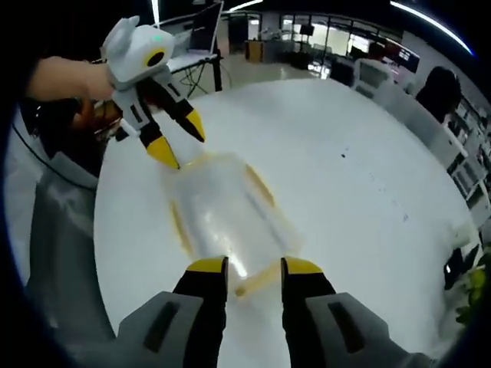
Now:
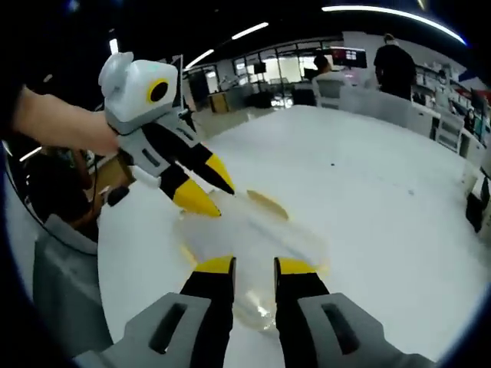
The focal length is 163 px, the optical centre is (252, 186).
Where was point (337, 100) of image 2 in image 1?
[373, 89]
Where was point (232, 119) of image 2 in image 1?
[263, 71]
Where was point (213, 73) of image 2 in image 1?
[257, 22]
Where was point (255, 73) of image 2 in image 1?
[301, 33]
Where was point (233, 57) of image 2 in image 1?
[282, 12]
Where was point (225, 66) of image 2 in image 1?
[272, 18]
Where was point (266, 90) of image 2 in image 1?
[307, 53]
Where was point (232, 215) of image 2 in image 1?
[227, 176]
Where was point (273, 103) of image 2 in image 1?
[310, 67]
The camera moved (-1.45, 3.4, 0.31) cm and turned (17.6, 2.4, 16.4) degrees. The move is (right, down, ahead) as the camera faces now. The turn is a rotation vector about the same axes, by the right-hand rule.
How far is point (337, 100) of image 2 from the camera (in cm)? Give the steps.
Match in image 1: (373, 89)
Lens distortion: too large to triangulate
Depth by eye ≈ 162.8 cm
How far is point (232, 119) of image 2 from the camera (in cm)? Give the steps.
Match in image 1: (263, 71)
Lens distortion: too large to triangulate
Depth by eye ≈ 405.5 cm
